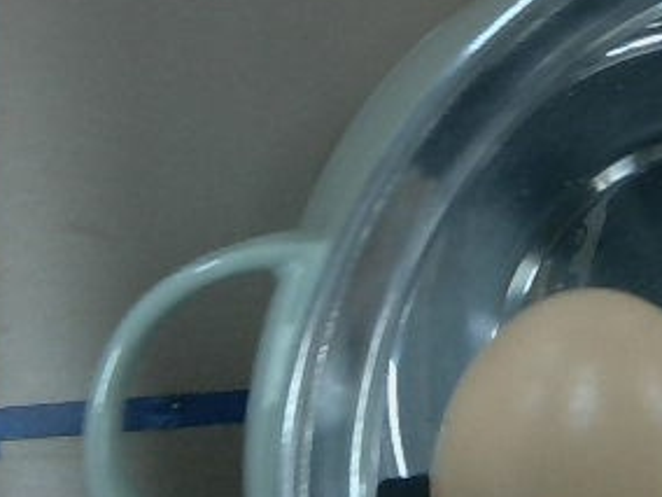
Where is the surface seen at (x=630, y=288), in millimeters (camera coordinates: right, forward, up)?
(85, 304, -12)

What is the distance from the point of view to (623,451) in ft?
0.437

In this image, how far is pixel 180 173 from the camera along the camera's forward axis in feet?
1.083

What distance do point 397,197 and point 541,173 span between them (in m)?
0.099

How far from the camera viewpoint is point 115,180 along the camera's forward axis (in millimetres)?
330

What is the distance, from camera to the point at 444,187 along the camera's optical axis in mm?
207

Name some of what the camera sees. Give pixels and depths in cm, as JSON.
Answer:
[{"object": "egg", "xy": [593, 493], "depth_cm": 13.3}, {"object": "pot", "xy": [192, 407], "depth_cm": 33.8}]

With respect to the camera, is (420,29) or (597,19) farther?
(420,29)

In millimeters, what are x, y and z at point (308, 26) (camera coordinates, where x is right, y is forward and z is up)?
(-7, 325, 66)

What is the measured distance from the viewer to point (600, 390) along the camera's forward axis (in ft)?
0.446

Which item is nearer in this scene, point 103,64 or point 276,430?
point 276,430

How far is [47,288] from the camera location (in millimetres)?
334

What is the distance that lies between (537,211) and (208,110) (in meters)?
0.103

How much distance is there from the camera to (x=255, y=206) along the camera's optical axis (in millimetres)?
331

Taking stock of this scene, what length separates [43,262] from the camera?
1.092ft

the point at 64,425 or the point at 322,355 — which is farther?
the point at 64,425

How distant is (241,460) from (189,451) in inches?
0.60

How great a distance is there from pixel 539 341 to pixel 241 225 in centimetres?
19.8
